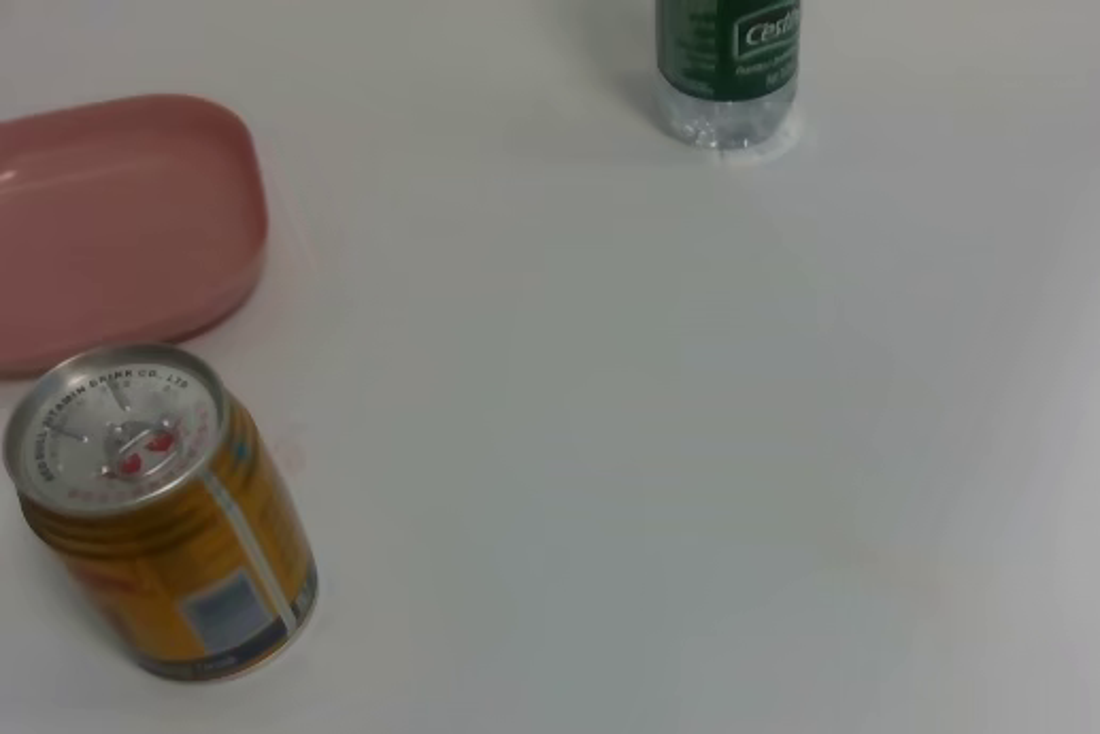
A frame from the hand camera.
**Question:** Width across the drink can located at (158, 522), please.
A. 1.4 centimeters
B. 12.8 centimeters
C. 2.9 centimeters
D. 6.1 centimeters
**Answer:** D

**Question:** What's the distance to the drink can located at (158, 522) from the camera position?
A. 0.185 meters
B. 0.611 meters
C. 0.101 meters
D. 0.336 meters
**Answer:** D

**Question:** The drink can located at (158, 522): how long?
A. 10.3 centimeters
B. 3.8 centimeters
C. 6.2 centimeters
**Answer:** A

